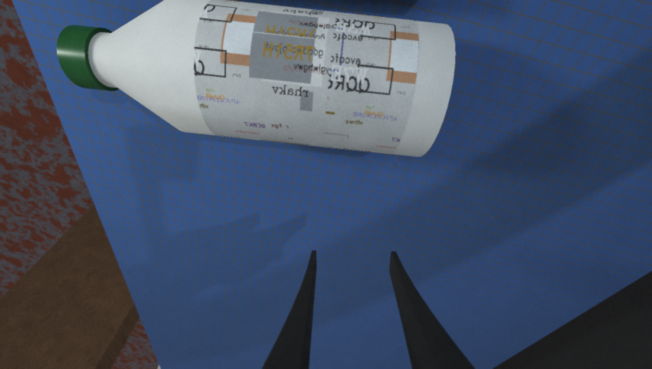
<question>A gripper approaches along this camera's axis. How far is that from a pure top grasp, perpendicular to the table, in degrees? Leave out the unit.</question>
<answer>40</answer>
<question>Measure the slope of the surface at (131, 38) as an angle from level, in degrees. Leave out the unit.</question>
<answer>52</answer>
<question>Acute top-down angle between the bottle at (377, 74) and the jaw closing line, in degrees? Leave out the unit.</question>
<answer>5</answer>
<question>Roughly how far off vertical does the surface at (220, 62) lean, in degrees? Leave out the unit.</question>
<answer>62</answer>
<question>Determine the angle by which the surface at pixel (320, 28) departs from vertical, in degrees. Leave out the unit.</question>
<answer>28</answer>
